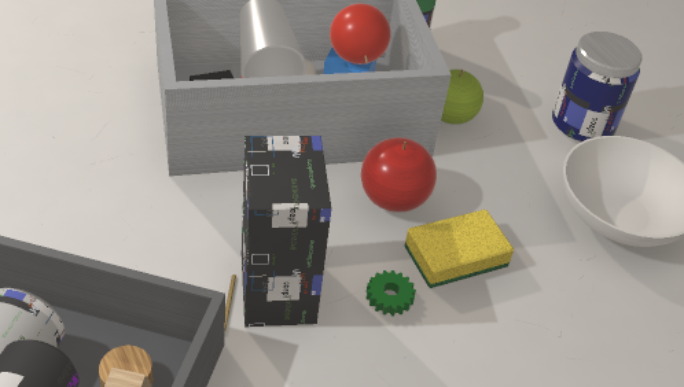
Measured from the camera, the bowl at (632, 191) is 102 cm away.
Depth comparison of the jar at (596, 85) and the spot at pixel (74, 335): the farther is the jar at (596, 85).
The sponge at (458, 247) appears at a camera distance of 90 cm.
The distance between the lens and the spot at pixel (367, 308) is 87 cm.
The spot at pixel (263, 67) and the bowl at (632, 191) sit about 45 cm from each other.
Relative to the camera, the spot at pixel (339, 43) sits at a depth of 101 cm.
